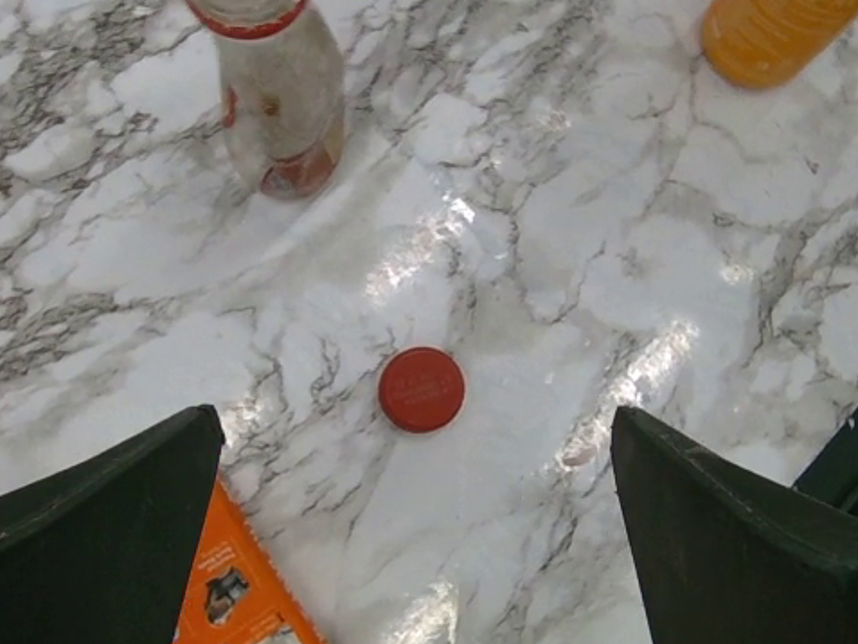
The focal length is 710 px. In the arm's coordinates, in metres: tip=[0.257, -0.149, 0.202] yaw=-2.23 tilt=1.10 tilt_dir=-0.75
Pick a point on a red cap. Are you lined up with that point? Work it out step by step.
Red cap: pixel (421, 389)
Going straight down, the gripper lands at: (365, 459)
Offset right in the picture ≈ 0.025 m
Offset up in the picture ≈ 0.032 m
Picture right, in the arm's axes = (cos(yaw), sin(yaw)) = (cos(-2.23), sin(-2.23)) = (-0.612, -0.790)
Picture up, in the arm's axes = (-sin(yaw), cos(yaw)) = (0.790, -0.612)
Move = offset right * picture right + offset up * picture up = 0.025 * (-0.612, -0.790) + 0.032 * (0.790, -0.612) = (0.010, -0.039) m
New position = tip + move = (0.257, -0.149) + (0.010, -0.039) = (0.267, -0.188) m
Length of the move = sqrt(0.010^2 + (-0.039)^2) = 0.040 m
Lined up (within 0.02 m)? 0.040 >= 0.02, so no
